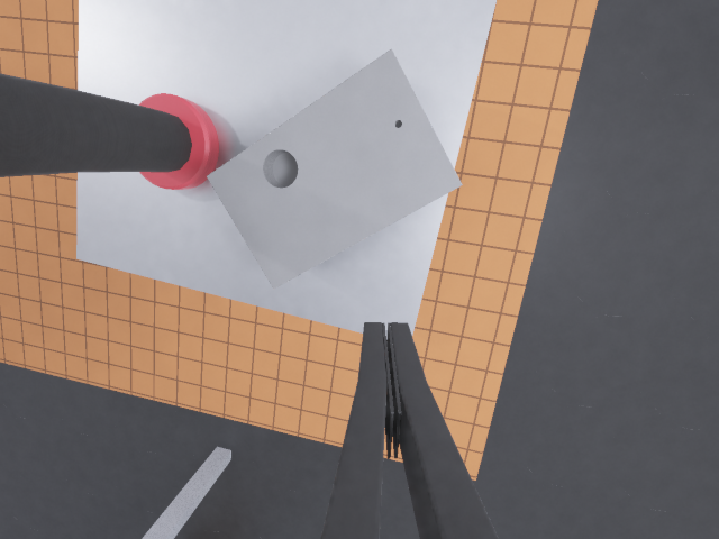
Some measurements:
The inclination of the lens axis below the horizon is 74°.
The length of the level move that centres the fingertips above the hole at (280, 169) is 12.1 cm.
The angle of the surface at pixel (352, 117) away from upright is 90°.
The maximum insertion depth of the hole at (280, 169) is 1.9 cm.
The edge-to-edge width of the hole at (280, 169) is 2.9 cm.
